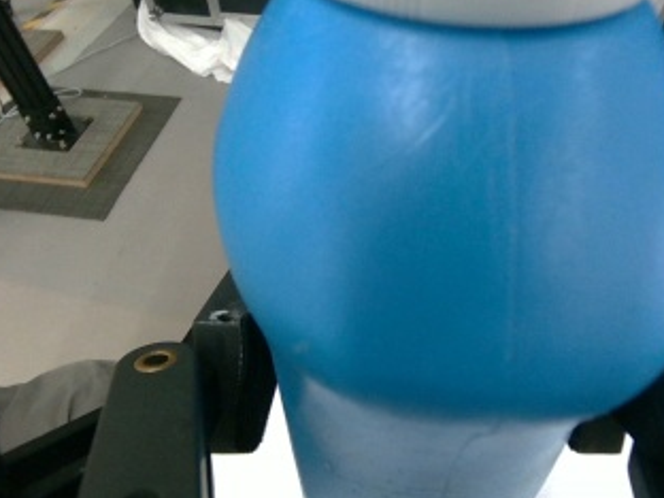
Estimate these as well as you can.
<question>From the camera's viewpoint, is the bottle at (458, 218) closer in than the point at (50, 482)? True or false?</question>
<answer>True.</answer>
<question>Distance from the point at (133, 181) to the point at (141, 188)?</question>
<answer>0.044 m.</answer>
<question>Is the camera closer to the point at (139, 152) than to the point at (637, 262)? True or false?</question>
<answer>False.</answer>
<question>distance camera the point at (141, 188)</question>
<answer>1.413 m.</answer>
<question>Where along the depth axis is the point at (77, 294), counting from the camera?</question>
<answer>1.181 m.</answer>
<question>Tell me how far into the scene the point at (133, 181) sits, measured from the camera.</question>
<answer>1.432 m.</answer>
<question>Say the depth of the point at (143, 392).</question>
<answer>0.067 m.</answer>
